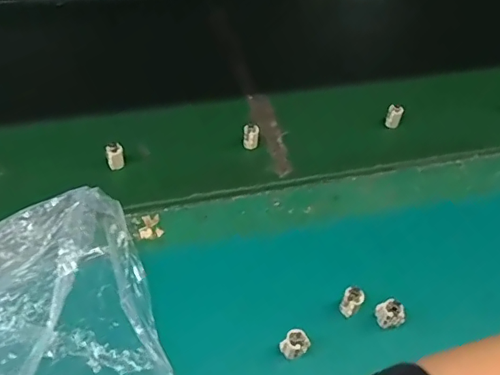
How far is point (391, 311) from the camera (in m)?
0.37
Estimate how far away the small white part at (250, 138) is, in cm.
51.3
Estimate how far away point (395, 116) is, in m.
0.55
